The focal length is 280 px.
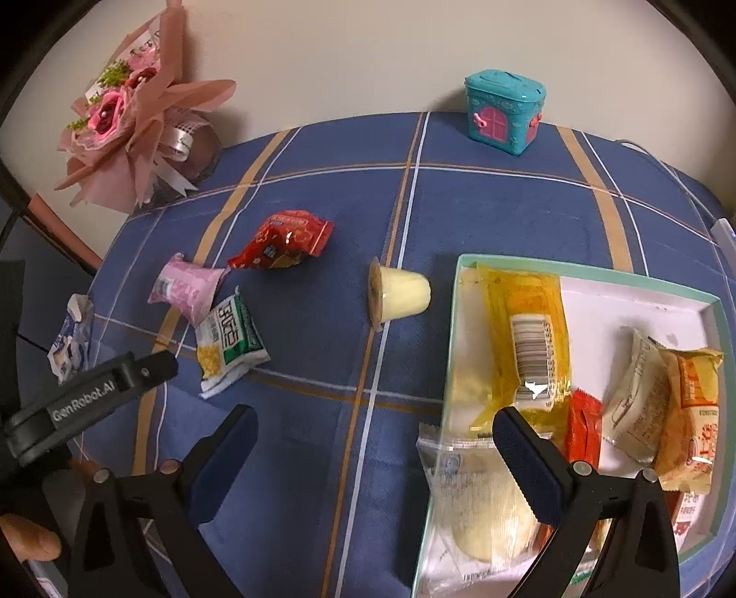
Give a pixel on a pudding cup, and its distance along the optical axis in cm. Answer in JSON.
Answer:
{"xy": [398, 295], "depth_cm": 17.8}

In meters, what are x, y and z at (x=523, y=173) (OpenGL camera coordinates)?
(0.157, 0.157, -0.234)

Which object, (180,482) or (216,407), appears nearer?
(180,482)

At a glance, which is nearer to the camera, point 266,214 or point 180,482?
point 180,482

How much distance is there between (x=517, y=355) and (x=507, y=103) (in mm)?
253

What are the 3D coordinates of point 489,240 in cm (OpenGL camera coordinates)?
(9.4, 6.7, -20.8)

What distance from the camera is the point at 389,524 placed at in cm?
14.4

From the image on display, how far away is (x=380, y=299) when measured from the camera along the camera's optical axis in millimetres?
173

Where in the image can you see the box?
(644, 288)

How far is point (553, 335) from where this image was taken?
0.125 m

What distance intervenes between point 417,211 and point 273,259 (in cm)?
13.2

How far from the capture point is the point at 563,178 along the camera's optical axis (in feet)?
0.725

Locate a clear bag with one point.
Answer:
(474, 497)

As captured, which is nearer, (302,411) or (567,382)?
(567,382)

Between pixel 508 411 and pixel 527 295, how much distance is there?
7.5 centimetres

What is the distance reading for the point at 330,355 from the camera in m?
0.200

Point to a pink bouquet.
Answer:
(134, 134)

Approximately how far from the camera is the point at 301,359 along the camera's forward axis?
0.204 m

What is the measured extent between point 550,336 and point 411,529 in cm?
13.9

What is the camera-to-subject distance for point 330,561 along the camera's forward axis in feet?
0.453

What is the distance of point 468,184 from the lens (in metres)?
0.237

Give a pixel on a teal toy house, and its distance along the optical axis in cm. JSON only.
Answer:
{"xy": [504, 113], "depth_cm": 20.9}
